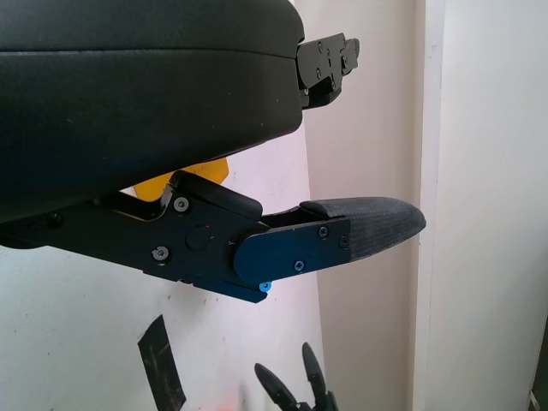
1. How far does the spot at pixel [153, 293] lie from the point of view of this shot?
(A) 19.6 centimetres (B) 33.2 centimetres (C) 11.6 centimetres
(A)
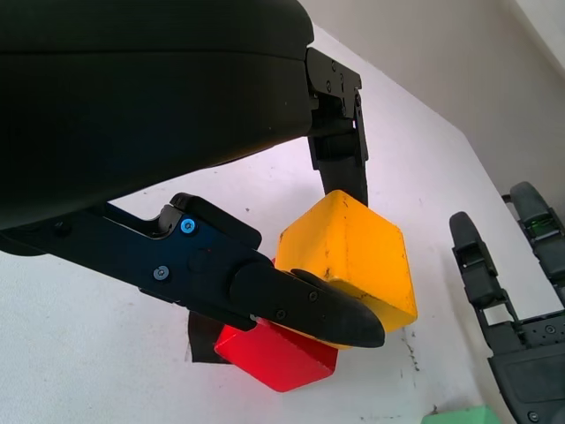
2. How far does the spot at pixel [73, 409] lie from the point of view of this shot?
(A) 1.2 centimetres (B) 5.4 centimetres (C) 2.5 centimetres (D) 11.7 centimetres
(D)
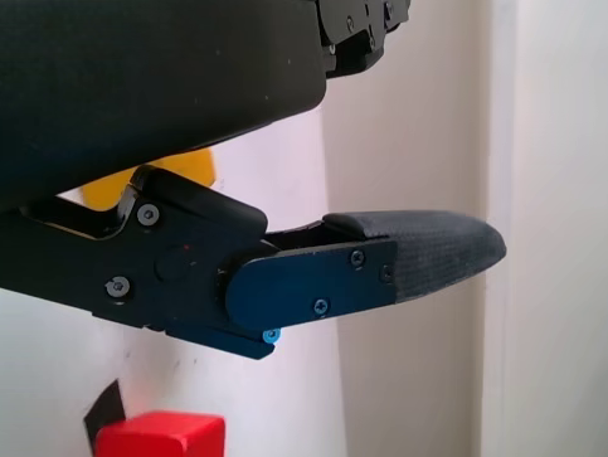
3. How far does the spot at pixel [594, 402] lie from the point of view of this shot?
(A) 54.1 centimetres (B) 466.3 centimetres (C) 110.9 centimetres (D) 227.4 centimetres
(A)
